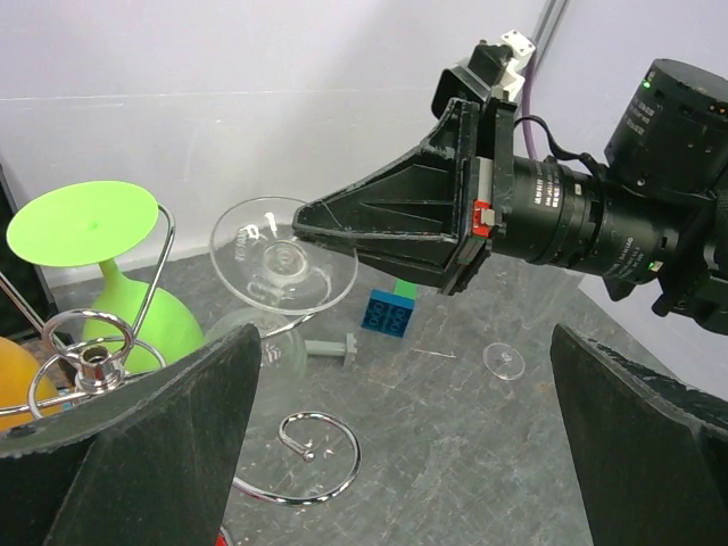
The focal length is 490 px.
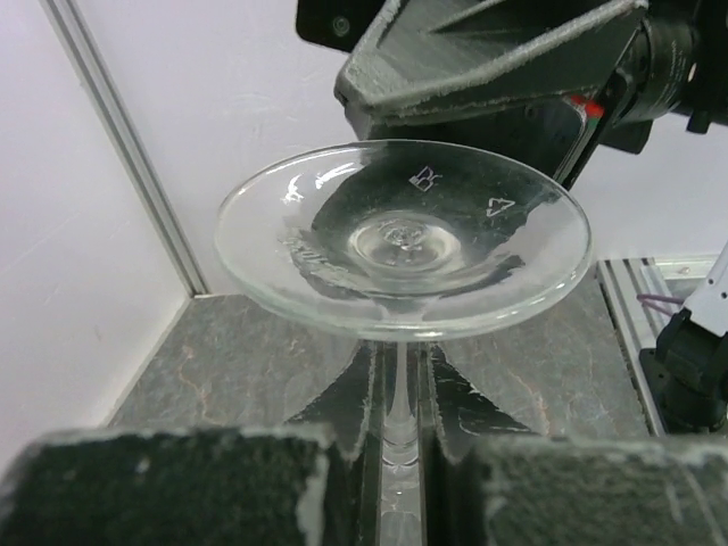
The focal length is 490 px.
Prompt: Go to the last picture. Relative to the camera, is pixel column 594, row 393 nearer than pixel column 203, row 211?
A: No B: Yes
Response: B

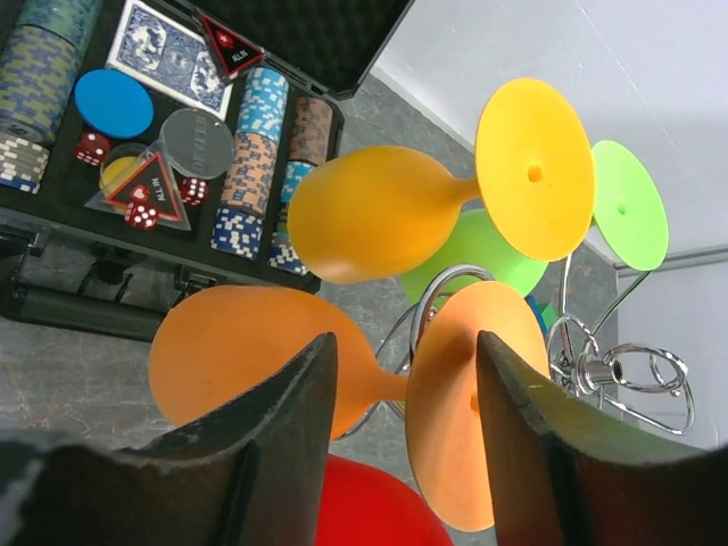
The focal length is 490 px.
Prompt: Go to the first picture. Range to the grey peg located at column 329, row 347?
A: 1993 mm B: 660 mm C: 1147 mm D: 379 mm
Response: B

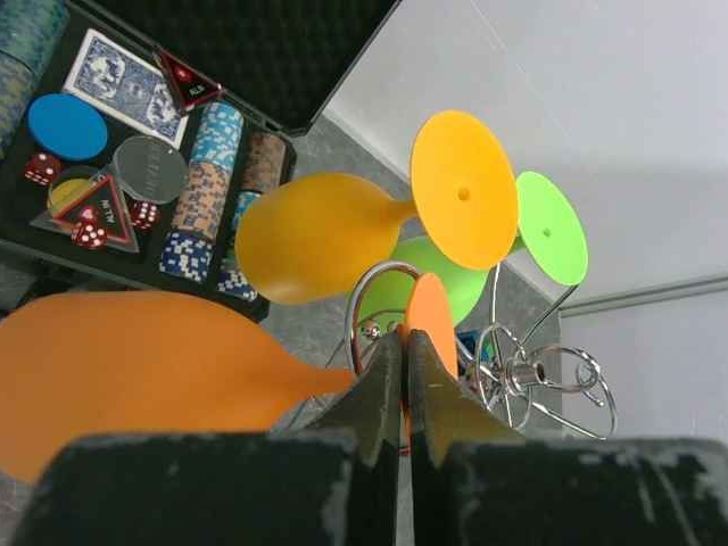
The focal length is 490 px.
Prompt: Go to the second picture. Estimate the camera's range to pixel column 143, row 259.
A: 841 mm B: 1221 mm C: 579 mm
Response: A

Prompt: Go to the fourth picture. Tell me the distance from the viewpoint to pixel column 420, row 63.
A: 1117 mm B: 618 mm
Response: B

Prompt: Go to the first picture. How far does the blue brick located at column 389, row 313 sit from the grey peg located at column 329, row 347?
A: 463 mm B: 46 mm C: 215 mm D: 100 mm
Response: D

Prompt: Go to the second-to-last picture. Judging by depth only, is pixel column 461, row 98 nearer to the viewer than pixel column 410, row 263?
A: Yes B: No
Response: B

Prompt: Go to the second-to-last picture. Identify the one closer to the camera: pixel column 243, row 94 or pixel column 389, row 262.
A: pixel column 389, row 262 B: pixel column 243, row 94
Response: A

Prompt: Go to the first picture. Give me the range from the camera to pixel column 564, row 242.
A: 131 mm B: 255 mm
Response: B

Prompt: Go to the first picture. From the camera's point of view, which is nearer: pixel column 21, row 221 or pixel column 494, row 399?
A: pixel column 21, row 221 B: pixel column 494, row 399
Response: A

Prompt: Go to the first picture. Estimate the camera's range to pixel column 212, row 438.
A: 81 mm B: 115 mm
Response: B

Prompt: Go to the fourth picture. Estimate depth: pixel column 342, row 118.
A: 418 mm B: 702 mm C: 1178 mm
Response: B

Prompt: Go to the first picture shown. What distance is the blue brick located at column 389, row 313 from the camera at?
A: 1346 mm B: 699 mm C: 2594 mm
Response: B

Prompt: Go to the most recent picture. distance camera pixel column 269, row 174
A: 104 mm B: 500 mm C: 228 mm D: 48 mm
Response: B

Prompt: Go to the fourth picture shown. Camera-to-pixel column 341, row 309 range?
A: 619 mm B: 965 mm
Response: A

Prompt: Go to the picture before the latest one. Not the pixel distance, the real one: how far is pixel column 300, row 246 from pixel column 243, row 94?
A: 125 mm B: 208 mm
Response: B

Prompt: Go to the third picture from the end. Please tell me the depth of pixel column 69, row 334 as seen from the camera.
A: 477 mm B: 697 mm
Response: B

